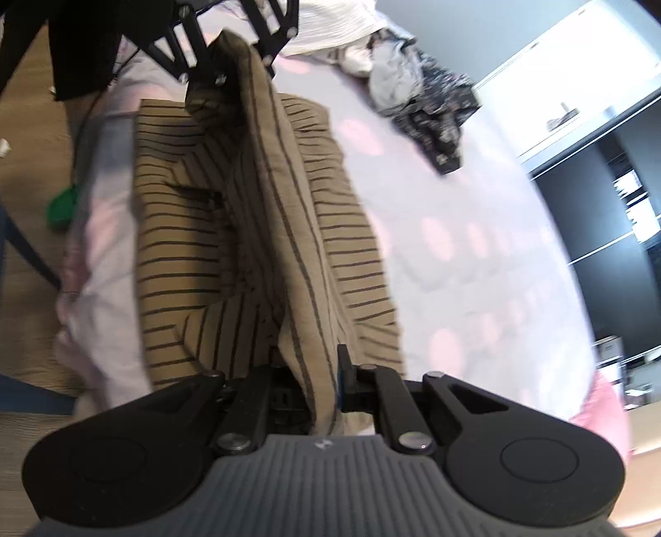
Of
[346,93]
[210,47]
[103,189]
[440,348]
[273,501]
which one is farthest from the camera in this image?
[346,93]

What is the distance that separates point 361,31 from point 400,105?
0.156 m

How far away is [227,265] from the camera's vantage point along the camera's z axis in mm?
211

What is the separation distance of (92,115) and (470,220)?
0.620 meters

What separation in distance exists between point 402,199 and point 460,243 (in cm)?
13.6

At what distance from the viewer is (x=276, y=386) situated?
0.090 m

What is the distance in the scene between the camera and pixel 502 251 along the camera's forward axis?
1.906 ft

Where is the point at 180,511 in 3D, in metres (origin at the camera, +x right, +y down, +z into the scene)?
(-0.023, 0.037, 0.033)

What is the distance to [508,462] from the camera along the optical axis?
4.3cm

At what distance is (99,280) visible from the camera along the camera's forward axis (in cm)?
19.0

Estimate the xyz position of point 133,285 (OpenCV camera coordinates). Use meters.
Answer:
(-0.143, 0.007, 0.197)

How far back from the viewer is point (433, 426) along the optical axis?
0.070 metres

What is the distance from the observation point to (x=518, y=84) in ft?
5.771

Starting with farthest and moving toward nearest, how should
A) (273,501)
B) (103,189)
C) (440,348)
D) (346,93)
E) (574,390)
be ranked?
(574,390) > (346,93) > (440,348) > (103,189) > (273,501)

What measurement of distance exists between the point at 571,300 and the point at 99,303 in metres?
1.321

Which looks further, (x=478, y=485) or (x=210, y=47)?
(x=210, y=47)

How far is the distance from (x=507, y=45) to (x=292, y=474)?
8.956ft

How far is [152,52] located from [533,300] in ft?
2.605

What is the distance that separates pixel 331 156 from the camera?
0.288 meters

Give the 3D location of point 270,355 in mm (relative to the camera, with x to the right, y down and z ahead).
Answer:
(-33, 49, 181)

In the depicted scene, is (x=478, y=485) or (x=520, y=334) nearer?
(x=478, y=485)

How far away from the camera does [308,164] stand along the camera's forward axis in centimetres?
26.9

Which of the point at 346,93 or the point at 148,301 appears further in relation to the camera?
the point at 346,93
